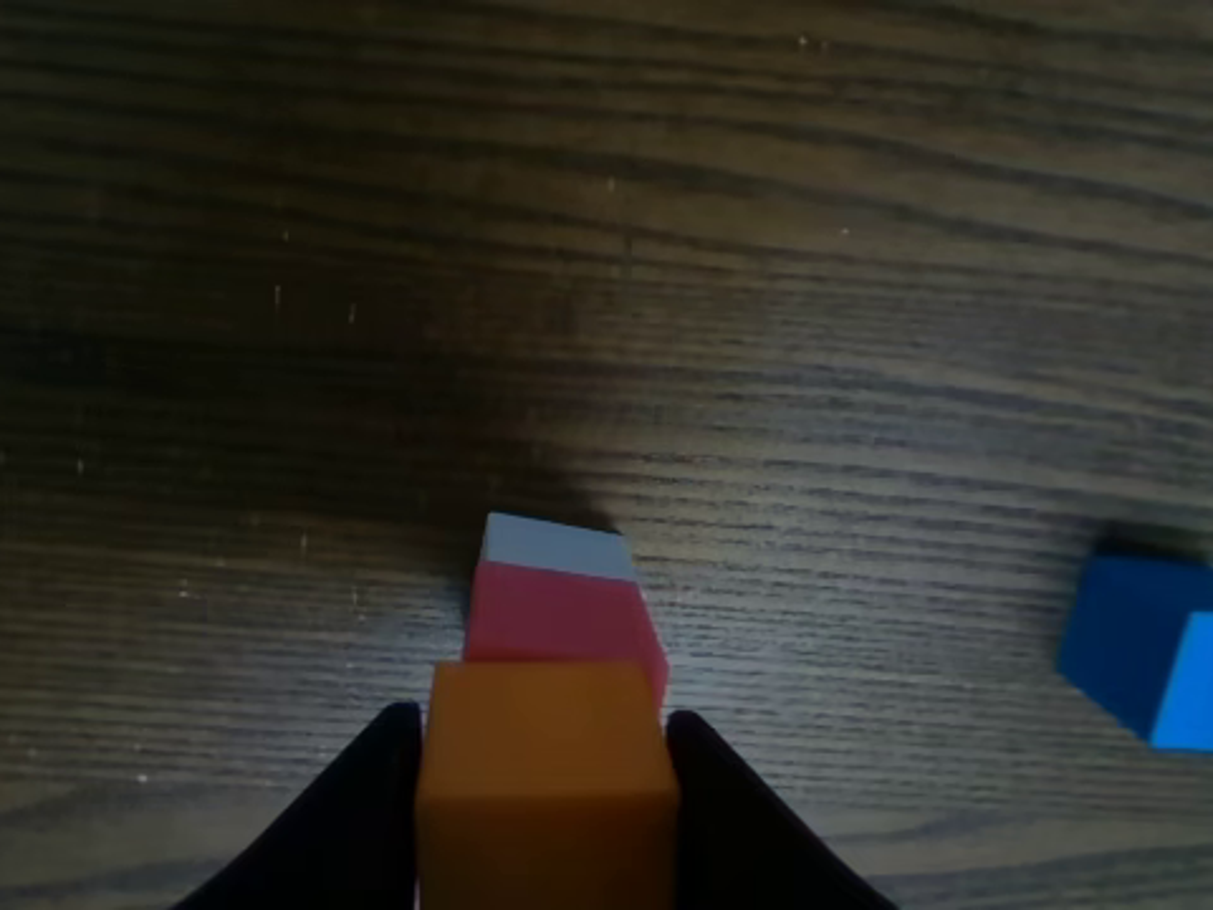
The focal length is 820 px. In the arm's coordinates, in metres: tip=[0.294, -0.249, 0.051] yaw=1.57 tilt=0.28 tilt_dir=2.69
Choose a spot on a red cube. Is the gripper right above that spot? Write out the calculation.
Red cube: pixel (564, 615)
Spot straight below the gripper: (535, 759)
Gap right in the image ≈ 0.006 m
Gap up in the image ≈ 0.007 m
Image right, in the arm's axes = (cos(yaw), sin(yaw)) = (cos(1.57), sin(1.57)) = (0.001, 1.000)
Image up, in the arm's axes = (-sin(yaw), cos(yaw)) = (-1.000, 0.001)
Move = gap right * image right + gap up * image up = 0.006 * (0.001, 1.000) + 0.007 * (-1.000, 0.001) = (-0.007, 0.006) m
New position = tip + move = (0.294, -0.249) + (-0.007, 0.006) = (0.287, -0.243) m
Length of the move = sqrt((-0.007)^2 + 0.006^2) = 0.009 m
Lined up (within 0.02 m)? 0.009 < 0.02, so yes
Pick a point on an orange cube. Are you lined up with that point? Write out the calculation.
Orange cube: pixel (544, 789)
Spot straight below the gripper: (535, 759)
Gap right in the image ≈ 0.000 m
Gap up in the image ≈ 0.006 m, ignoring height (the point only appears below the landing spot because of the viewpoint)
Image right, in the arm's axes = (cos(yaw), sin(yaw)) = (cos(1.57), sin(1.57)) = (0.001, 1.000)
Image up, in the arm's axes = (-sin(yaw), cos(yaw)) = (-1.000, 0.001)
Move = gap right * image right + gap up * image up = 0.000 * (0.001, 1.000) + 0.006 * (-1.000, 0.001) = (-0.006, 0.000) m
New position = tip + move = (0.294, -0.249) + (-0.006, 0.000) = (0.288, -0.249) m
Length of the move = sqrt((-0.006)^2 + 0.000^2) = 0.006 m
Lined up (within 0.02 m)? 0.006 < 0.02, so yes
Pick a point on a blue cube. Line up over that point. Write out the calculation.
Blue cube: pixel (1194, 661)
Spot straight below the gripper: (535, 759)
Gap right in the image ≈ 0.113 m
Gap up in the image ≈ -0.008 m, ignoring height (the point only appears above the landing spot because of the viewpoint)
Image right, in the arm's axes = (cos(yaw), sin(yaw)) = (cos(1.57), sin(1.57)) = (0.001, 1.000)
Image up, in the arm's axes = (-sin(yaw), cos(yaw)) = (-1.000, 0.001)
Move = gap right * image right + gap up * image up = 0.113 * (0.001, 1.000) + (-0.008) * (-1.000, 0.001) = (0.008, 0.113) m
New position = tip + move = (0.294, -0.249) + (0.008, 0.113) = (0.302, -0.136) m
Length of the move = sqrt(0.008^2 + 0.113^2) = 0.113 m
Lined up already (within 0.02 m)? 0.113 >= 0.02, so no
